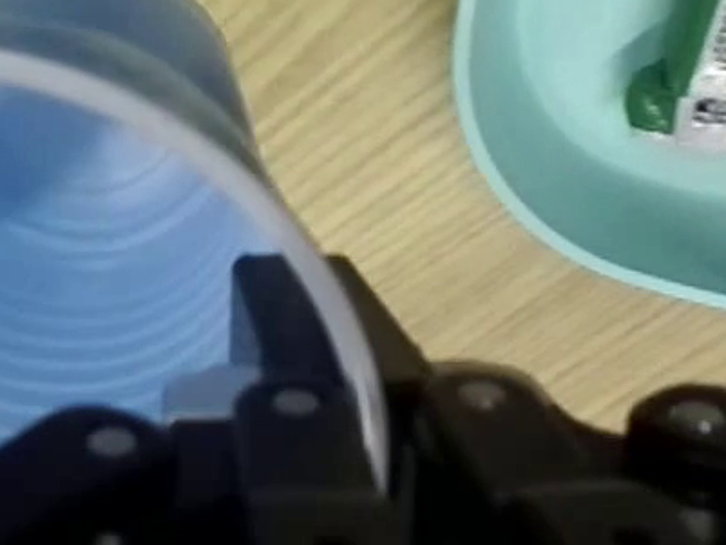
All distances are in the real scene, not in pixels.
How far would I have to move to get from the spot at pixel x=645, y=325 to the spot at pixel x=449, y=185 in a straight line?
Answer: 6.4 cm
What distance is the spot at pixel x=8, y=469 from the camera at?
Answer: 11.4 cm
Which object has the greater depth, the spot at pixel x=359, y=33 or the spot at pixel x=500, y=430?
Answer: the spot at pixel x=359, y=33
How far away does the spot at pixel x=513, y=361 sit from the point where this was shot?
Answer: 38.7 cm
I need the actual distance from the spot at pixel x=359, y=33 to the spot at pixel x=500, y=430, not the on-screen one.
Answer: 22.5 cm
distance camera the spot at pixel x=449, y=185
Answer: 36.2 cm
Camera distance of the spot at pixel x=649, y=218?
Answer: 36.4 cm
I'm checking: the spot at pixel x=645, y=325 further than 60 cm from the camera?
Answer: no
